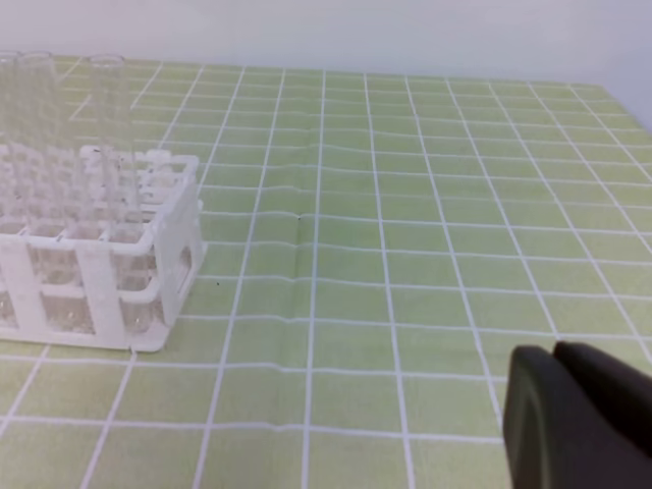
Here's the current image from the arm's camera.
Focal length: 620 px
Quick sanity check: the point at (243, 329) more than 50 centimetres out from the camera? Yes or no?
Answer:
No
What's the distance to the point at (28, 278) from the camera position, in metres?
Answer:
0.32 metres.
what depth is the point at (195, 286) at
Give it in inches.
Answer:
The point at (195, 286) sits about 15 inches away.
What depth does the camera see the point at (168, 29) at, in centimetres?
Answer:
Close to 73 centimetres.
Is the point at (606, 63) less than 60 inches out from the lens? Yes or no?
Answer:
Yes
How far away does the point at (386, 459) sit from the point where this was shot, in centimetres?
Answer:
The point at (386, 459) sits about 29 centimetres away.
